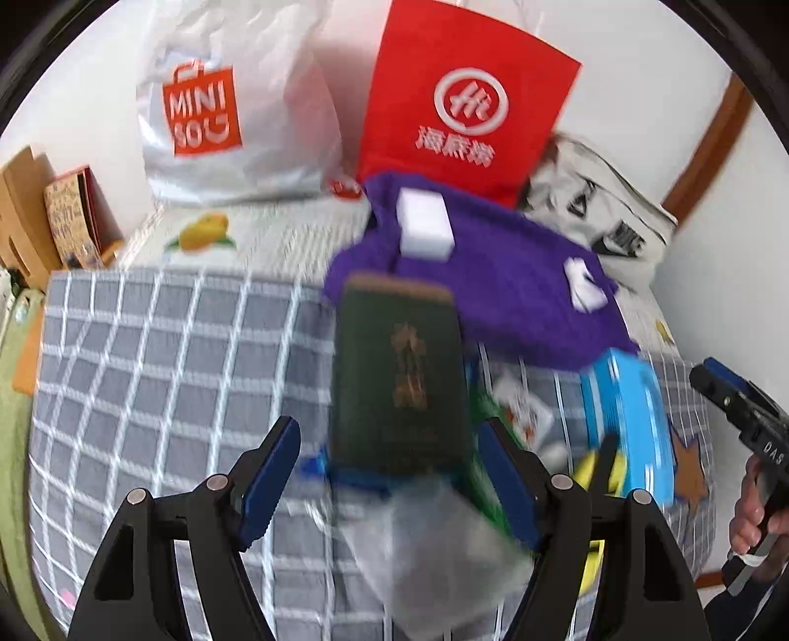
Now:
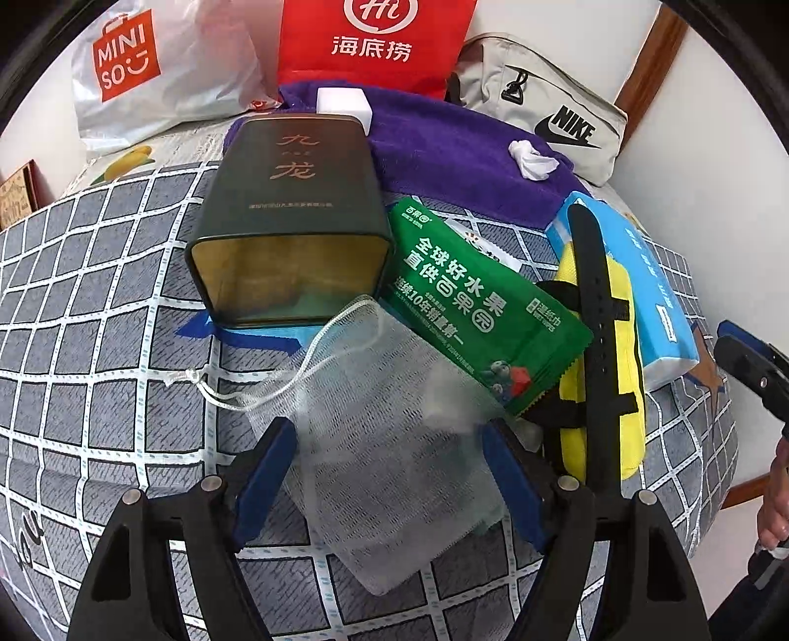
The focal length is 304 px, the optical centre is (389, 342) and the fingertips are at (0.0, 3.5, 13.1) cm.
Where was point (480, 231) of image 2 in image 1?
[528, 386]
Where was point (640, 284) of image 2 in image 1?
[639, 448]
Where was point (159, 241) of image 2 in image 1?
[264, 376]
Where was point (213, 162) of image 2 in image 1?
[306, 287]
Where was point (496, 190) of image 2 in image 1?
[550, 336]
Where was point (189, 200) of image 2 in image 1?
[290, 339]
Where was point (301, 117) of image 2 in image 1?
[404, 293]
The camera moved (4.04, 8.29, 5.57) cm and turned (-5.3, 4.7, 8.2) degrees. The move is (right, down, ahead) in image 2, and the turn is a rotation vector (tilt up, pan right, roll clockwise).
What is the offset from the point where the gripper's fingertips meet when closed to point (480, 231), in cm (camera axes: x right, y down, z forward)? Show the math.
In image 1: (528, 386)
Lens distortion: too large to triangulate
Estimated depth ≈ 21.2 cm
Right of the camera ≈ 6.9 cm
Down from the camera ≈ -8.4 cm
Offset = (right, down, depth) − fingertips = (6.9, -8.4, 21.2) − (0.0, 3.5, 13.1) = (6.9, -11.9, 8.1) cm
Between the fingers? no
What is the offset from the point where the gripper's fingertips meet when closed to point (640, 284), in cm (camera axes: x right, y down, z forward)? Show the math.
In image 1: (639, 448)
Lens distortion: too large to triangulate
Estimated depth ≈ 14.8 cm
Right of the camera ≈ 16.9 cm
Down from the camera ≈ -3.9 cm
Offset = (right, down, depth) − fingertips = (16.9, -3.9, 14.8) − (0.0, 3.5, 13.1) = (16.9, -7.4, 1.7) cm
Between the fingers? no
